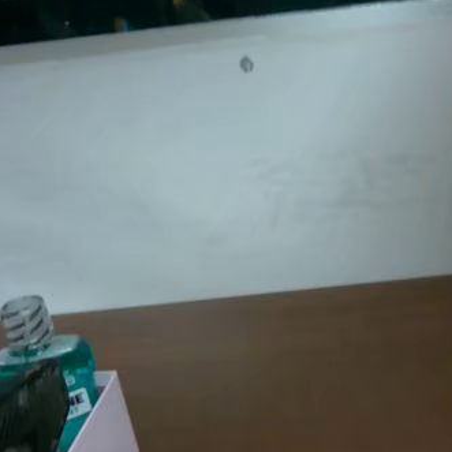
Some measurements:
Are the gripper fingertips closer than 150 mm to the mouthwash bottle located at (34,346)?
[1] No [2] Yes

[1] No

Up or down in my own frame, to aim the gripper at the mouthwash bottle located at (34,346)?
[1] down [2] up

[1] down

